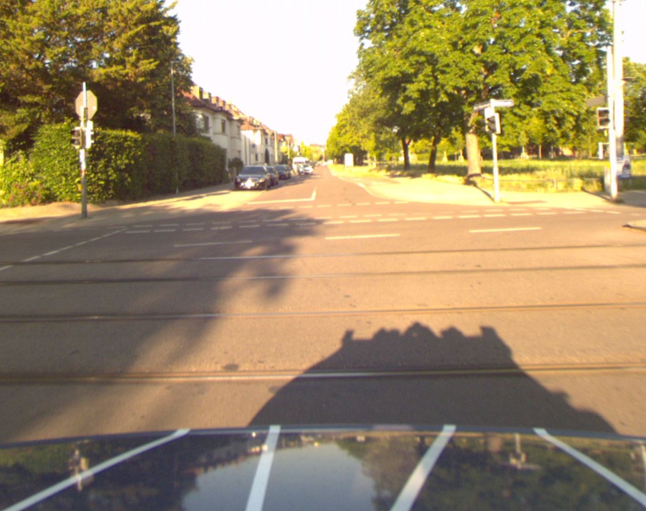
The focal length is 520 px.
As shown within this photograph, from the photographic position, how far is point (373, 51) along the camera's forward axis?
23.7 m

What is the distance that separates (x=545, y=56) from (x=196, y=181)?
66.0 feet

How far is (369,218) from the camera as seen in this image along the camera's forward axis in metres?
15.0

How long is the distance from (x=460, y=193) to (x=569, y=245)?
11.6m

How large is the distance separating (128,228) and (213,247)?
5.57m

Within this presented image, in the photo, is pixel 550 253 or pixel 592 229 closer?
pixel 550 253

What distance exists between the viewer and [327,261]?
8.63 m

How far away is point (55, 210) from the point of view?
16.6 m

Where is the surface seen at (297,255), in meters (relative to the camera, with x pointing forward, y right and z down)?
(9.27, -0.51, -0.04)

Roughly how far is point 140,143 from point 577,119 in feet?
63.9

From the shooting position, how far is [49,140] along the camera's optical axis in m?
16.3

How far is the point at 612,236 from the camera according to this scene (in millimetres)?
10633

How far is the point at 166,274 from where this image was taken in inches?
300

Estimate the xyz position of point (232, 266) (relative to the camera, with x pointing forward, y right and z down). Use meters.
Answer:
(8.19, -1.47, 0.14)

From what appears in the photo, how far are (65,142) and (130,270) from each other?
10938mm

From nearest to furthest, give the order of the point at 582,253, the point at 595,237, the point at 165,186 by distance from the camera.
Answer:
the point at 582,253, the point at 595,237, the point at 165,186

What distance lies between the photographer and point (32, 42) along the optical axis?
13224 mm

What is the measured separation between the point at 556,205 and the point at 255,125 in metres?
65.0

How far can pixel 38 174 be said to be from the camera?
57.9 ft

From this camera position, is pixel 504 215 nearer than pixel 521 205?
Yes

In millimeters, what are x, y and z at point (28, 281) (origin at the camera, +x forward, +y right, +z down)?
(7483, -4423, 369)

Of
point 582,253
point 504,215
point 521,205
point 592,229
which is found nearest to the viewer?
point 582,253
